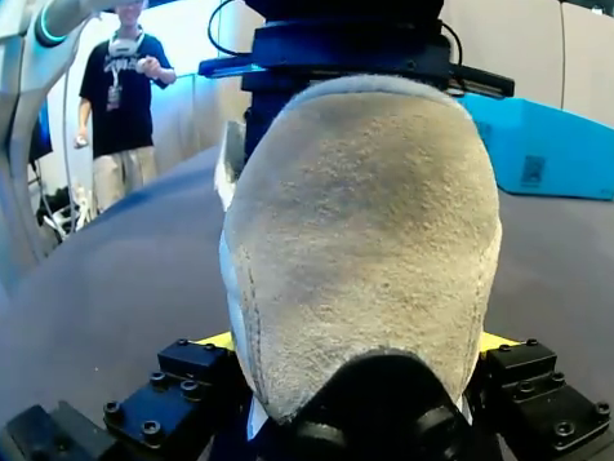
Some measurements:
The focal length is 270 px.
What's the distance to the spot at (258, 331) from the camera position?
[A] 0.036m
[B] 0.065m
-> [B]
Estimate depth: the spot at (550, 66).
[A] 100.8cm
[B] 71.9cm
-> [A]
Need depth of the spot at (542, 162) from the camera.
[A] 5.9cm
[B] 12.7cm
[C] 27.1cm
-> [C]
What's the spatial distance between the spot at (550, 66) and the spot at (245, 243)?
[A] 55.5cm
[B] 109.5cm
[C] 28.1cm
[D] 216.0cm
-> [D]
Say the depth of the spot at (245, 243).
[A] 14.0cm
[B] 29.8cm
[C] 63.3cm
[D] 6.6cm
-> [D]
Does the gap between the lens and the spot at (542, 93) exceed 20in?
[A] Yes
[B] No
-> [A]
